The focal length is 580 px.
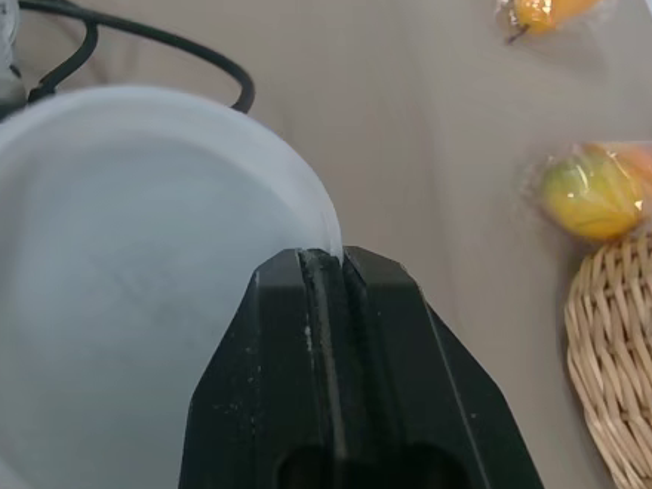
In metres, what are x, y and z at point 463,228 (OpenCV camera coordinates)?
(0.082, -0.010, 0.364)

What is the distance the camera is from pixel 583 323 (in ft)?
1.169

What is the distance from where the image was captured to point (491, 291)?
14.01 inches

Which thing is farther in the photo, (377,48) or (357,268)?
(377,48)

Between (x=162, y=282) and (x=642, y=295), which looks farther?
(x=642, y=295)

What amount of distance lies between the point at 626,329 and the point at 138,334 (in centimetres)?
30.9

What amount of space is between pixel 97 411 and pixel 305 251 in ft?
0.140

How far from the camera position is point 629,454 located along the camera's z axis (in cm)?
32.9

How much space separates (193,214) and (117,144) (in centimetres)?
1.8

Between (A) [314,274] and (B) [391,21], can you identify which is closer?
(A) [314,274]

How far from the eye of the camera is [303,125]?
1.070 feet

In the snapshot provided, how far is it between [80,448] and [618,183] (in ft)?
1.210

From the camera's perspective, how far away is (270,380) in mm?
63

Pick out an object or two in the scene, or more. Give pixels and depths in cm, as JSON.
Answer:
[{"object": "lid", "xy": [116, 300], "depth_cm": 9.8}]

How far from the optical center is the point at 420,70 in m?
0.404

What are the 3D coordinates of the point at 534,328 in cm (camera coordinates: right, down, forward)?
(12.3, 5.0, 36.4)

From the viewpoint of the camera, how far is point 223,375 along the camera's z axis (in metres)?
0.067

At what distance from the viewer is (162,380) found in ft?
0.325
